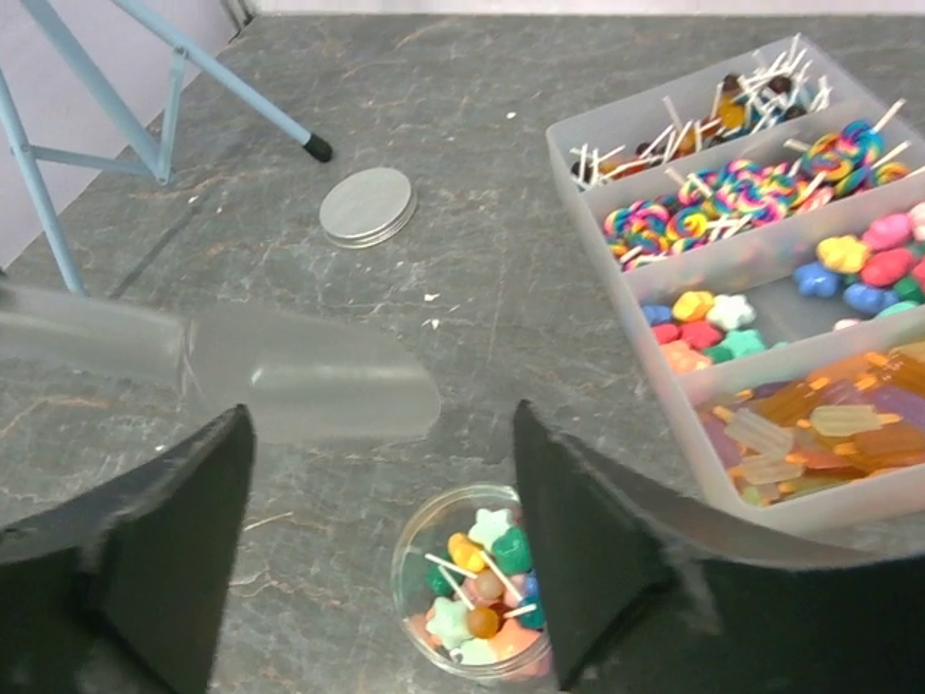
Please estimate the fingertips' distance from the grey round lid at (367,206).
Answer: About 39.5 cm.
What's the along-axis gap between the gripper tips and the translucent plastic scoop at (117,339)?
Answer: About 6.9 cm.
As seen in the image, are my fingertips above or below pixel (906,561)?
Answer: Above.
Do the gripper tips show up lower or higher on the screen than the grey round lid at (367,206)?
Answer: Lower.
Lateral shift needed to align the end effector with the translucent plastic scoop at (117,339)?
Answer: Left 10.0 cm.
